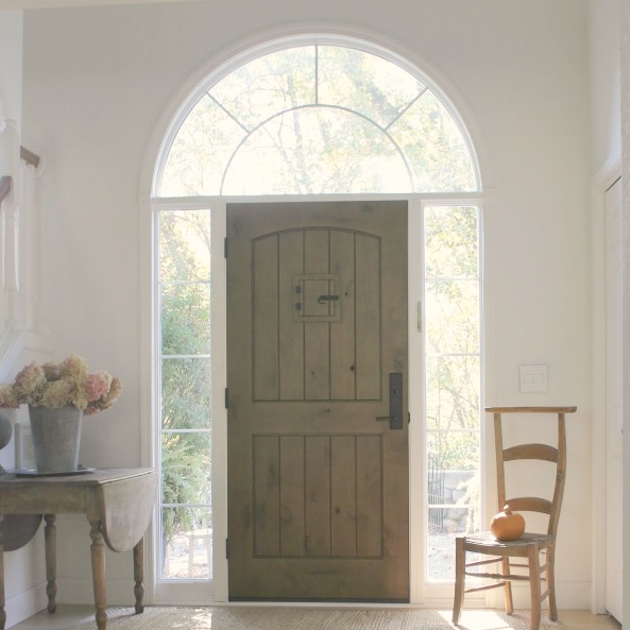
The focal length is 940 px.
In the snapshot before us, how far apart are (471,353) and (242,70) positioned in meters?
1.85

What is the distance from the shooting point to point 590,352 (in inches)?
179

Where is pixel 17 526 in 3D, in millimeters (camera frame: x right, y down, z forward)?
(-1345, 956, 4236)

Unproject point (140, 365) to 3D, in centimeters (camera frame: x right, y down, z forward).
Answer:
(-87, 26, 470)

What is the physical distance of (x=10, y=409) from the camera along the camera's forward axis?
14.3 ft

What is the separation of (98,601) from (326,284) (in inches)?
71.7

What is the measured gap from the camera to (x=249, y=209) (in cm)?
473

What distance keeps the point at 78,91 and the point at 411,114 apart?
1.71 m

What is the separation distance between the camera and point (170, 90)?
188 inches

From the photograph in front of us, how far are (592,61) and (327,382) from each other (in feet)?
6.64

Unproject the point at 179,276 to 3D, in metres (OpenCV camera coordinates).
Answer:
(-0.69, -0.20, 4.78)

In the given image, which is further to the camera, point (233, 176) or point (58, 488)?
point (233, 176)

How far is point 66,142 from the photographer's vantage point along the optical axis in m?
4.82

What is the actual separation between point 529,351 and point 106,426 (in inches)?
84.1

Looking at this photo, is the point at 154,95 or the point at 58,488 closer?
the point at 58,488

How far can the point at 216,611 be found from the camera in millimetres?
4490

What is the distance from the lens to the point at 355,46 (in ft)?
15.5

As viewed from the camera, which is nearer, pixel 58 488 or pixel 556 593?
pixel 58 488

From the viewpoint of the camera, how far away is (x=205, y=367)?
4.74 m

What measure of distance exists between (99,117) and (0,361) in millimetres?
1380

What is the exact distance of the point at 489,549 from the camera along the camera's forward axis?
158 inches
